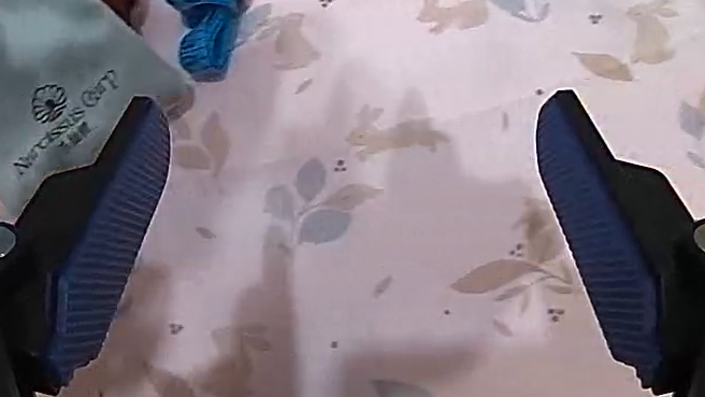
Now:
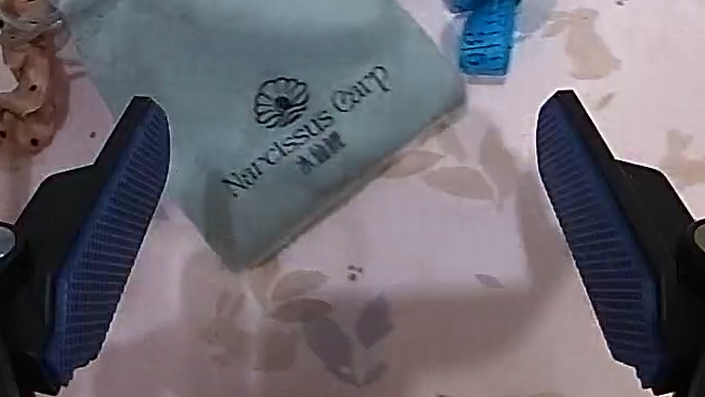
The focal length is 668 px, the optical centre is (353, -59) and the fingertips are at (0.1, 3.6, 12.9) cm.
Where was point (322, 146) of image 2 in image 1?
[76, 132]
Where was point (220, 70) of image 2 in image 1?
[8, 85]
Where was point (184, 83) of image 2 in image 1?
out of view
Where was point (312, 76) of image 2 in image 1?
[68, 83]
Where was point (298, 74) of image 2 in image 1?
[58, 82]
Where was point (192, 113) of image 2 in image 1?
out of view
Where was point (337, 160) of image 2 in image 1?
[86, 142]
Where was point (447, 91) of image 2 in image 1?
[167, 87]
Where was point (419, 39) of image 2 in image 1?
[142, 49]
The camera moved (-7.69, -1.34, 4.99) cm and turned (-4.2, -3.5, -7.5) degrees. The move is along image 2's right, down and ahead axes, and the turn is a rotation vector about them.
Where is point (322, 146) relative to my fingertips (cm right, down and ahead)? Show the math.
In image 1: (76, 132)
Lens distortion: too large to triangulate
Depth ≈ 15.7 cm
Right of the camera ≈ -0.8 cm
Down from the camera ≈ 5.0 cm
Offset = (right, down, depth) − fingertips = (-0.8, 5.0, 15.7) − (0.1, 3.6, 12.9) = (-0.9, 1.4, 2.8) cm
Would the fingertips close on that exact spot? no
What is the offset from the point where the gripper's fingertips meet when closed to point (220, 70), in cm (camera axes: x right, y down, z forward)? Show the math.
In image 1: (8, 85)
Lens distortion: too large to triangulate
Depth ≈ 16.2 cm
Right of the camera = (x − centre x) × depth ÷ focal length = (220 − 353) × 16.2 ÷ 668 = -3.2 cm
Down from the camera = (y − centre y) × depth ÷ focal length = (70 − (-59)) × 16.2 ÷ 668 = 3.1 cm
Offset = (right, down, depth) − fingertips = (-3.2, 3.1, 16.2) − (0.1, 3.6, 12.9) = (-3.3, -0.5, 3.3) cm
Would the fingertips close on that exact spot? no
